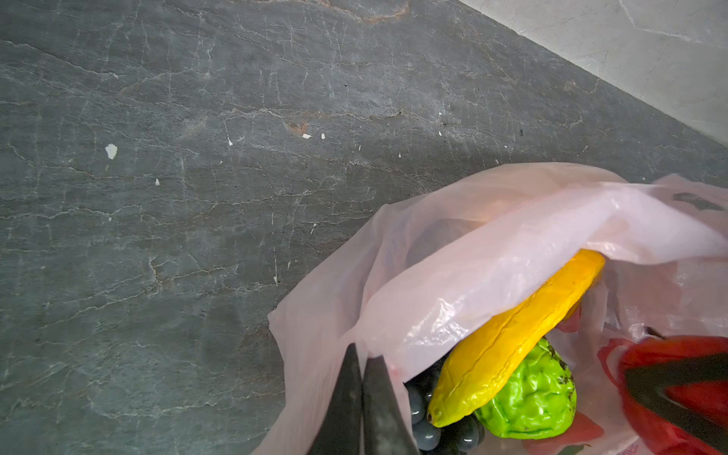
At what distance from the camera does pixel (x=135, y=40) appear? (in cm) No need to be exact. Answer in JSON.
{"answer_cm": 20}
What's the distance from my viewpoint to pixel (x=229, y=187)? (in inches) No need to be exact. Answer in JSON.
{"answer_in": 7}
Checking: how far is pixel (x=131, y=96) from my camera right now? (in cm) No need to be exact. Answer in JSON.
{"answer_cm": 18}
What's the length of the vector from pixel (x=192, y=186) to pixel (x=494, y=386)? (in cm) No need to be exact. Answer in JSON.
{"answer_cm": 22}
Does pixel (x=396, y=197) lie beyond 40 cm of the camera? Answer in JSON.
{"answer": false}
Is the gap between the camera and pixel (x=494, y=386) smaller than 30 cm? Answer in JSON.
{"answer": true}
